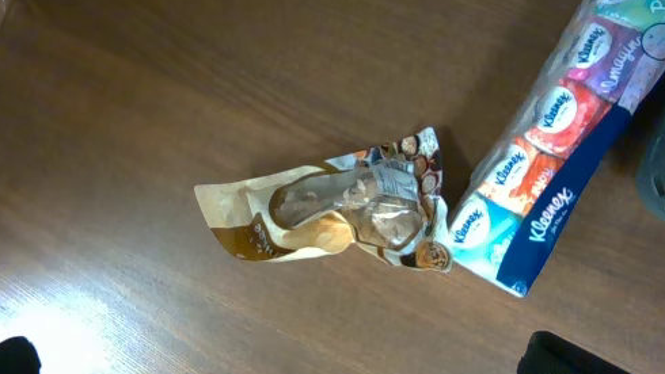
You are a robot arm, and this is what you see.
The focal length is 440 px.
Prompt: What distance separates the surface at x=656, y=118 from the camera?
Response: around 0.395 meters

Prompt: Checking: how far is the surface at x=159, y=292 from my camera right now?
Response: around 0.422 meters

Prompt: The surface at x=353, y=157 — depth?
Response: around 0.415 meters

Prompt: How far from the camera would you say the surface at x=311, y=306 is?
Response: around 0.404 meters

